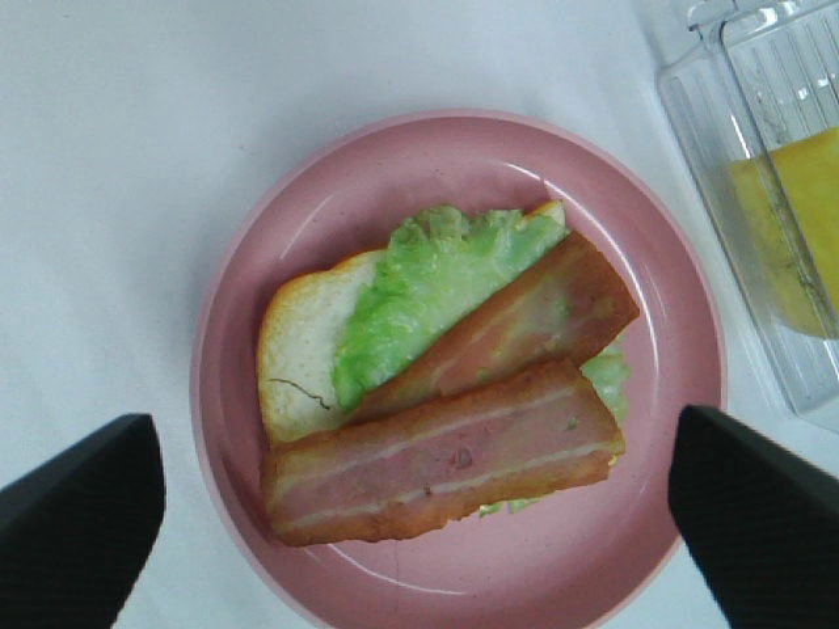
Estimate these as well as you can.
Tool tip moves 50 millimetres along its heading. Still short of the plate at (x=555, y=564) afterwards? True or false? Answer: True.
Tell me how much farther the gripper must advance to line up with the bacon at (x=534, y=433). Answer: 106 millimetres.
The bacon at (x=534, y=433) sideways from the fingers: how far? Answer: 46 millimetres right to line up with the bacon at (x=534, y=433).
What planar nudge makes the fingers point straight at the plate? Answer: Approximately 59 millimetres right and 130 millimetres down.
